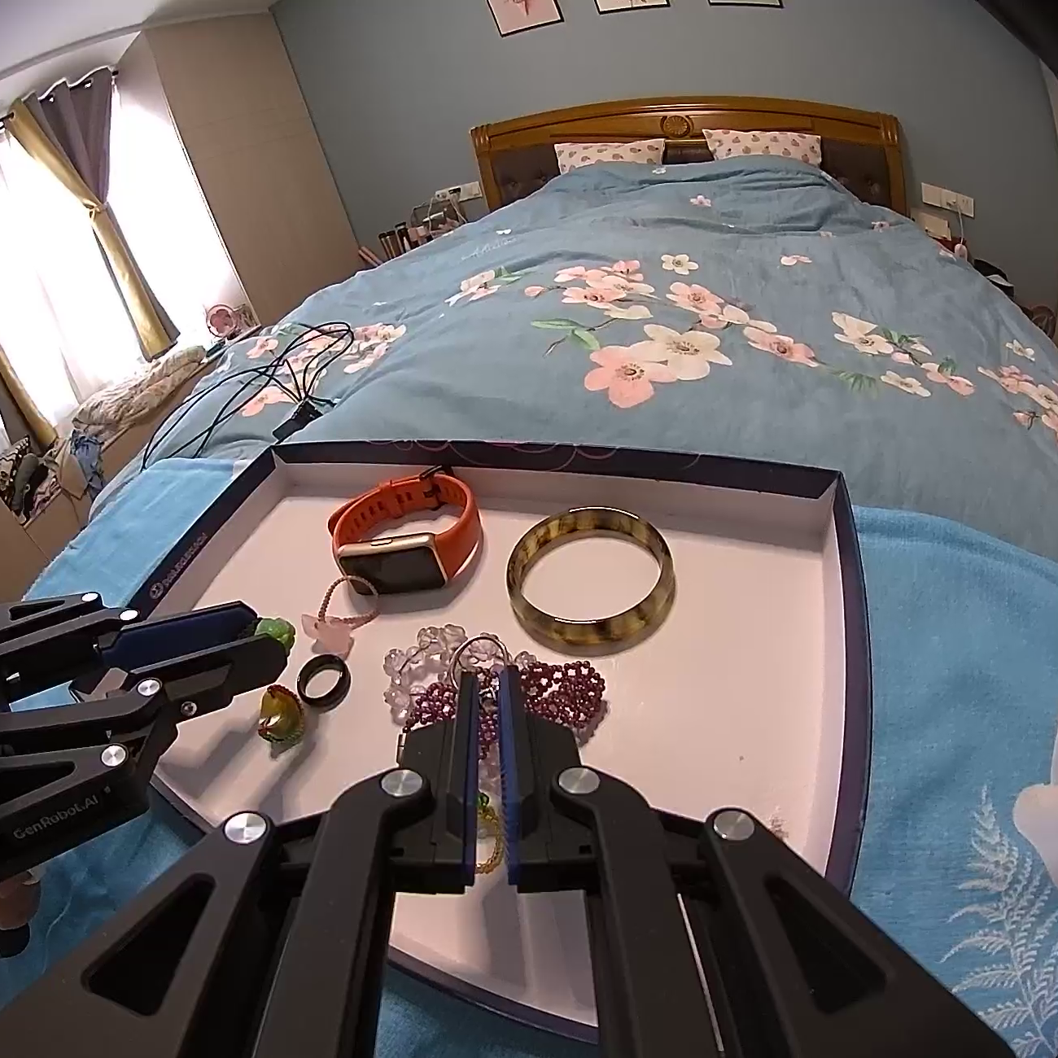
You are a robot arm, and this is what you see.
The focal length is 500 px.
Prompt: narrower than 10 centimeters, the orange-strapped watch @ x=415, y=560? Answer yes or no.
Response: yes

